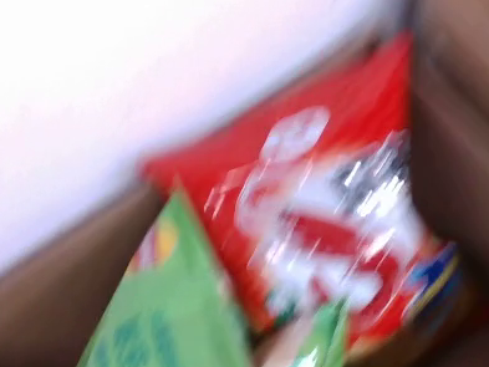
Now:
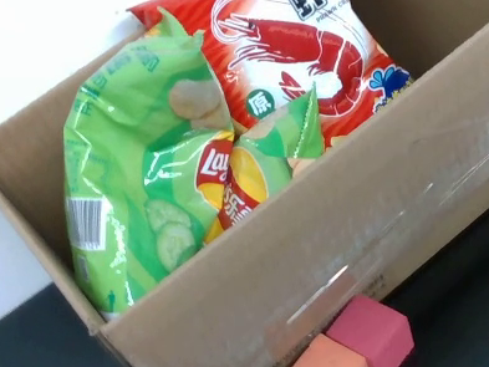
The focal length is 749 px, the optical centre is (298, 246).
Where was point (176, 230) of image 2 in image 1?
out of view
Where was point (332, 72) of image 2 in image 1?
[371, 271]
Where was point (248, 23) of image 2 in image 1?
[281, 214]
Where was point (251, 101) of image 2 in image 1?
[272, 300]
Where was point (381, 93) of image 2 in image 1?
[421, 285]
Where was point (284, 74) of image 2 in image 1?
[313, 275]
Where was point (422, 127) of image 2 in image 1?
out of view
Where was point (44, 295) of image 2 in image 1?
out of view
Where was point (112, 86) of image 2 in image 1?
out of view
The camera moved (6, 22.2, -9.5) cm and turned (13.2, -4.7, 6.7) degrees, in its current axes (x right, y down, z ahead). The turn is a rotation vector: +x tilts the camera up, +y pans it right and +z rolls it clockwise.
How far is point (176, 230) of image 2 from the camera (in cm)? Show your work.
Match in image 1: out of view, so can't triangulate
Depth by eye ≈ 42.7 cm
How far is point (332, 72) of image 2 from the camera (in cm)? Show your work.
Match in image 1: (371, 271)
Lens distortion: small
Corrected for the turn = (371, 271) rotated by (-13.2, 4.7, -6.7) degrees = (450, 436)
Shift in y = 436 - 72 = 364 px
Pixels from centre = 436 - 246 = 190 px
Depth = (focal length · move down - pixels from centre · move ahead) / shift = (749 · 22.2 - 190 · (-9.5)) / 364 = (16627.8 - (-1805)) / 364 = 18432.8 / 364 = 50.6 cm
